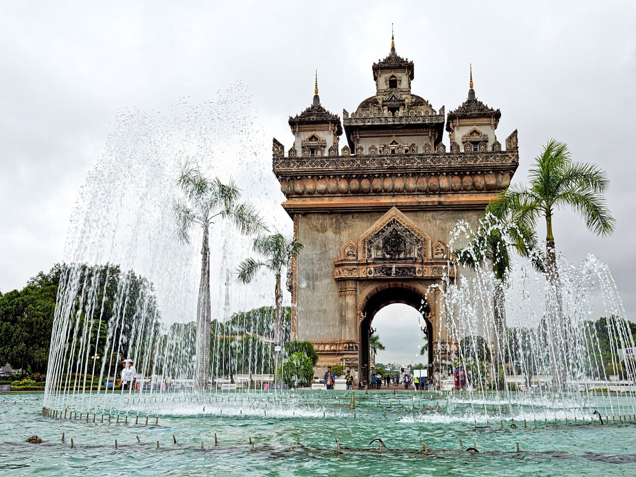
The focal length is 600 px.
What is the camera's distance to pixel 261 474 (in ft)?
21.6

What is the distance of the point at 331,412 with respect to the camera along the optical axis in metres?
14.6

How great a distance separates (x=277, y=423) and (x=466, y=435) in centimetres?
391

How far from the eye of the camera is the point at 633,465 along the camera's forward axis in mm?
7054

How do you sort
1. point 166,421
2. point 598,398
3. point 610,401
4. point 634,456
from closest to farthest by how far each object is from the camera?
point 634,456, point 166,421, point 610,401, point 598,398

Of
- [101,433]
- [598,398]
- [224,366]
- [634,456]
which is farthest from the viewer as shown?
[224,366]

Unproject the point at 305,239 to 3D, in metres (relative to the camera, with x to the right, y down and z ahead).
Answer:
(-0.70, 0.04, 33.31)

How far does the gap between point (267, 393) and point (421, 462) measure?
1721 centimetres

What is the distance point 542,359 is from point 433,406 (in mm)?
6136

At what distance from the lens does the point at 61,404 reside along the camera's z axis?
17073mm

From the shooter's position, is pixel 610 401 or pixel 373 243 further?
pixel 373 243

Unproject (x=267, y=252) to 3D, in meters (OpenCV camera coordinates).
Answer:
(-2.47, 0.69, 29.46)

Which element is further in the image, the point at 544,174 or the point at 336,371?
the point at 336,371

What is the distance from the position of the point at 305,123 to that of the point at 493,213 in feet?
58.0

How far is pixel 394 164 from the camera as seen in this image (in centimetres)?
3279

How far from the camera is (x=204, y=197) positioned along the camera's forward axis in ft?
71.7

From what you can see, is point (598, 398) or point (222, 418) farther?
point (598, 398)

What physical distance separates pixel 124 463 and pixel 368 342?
30212mm

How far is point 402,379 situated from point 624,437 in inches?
1324

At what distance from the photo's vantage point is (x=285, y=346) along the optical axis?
29.8 meters

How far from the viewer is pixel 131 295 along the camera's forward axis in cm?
5519

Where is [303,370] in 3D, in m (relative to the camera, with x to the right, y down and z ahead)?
(-0.67, 6.01, 27.26)

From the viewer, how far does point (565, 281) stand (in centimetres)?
1776
